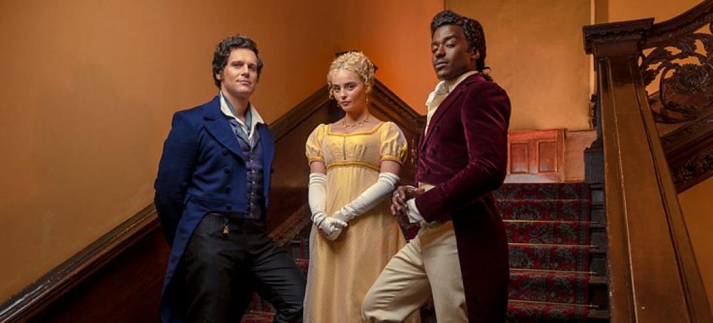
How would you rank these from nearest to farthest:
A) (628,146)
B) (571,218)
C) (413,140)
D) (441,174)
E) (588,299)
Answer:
(441,174) < (628,146) < (588,299) < (571,218) < (413,140)

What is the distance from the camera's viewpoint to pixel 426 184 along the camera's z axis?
2213 mm

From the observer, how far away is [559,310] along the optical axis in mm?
3152

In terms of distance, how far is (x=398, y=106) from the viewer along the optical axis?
6164mm

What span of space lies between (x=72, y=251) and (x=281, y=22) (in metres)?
2.26

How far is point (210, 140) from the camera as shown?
8.31 ft

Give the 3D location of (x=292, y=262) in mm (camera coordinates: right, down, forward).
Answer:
(-257, 402, 2686)

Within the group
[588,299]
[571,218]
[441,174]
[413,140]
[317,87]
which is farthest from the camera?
[413,140]

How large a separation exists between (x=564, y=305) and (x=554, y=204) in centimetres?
110

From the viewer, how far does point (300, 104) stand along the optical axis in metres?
4.68

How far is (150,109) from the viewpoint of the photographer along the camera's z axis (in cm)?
337

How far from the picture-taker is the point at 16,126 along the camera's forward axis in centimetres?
268

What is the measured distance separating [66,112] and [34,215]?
1.52 feet

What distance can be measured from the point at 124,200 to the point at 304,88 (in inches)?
77.2

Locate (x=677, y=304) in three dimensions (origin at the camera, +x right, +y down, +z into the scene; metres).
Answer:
(0.67, 0.30, 1.41)

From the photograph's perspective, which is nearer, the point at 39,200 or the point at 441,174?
the point at 441,174

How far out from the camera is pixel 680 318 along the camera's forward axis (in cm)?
136

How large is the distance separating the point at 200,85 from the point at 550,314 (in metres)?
2.21

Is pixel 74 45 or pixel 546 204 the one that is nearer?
pixel 74 45

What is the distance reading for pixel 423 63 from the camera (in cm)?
821

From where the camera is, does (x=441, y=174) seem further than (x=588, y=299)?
No

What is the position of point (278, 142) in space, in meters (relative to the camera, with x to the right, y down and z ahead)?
(-0.51, -0.13, 4.38)

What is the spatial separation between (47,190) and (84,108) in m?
0.41
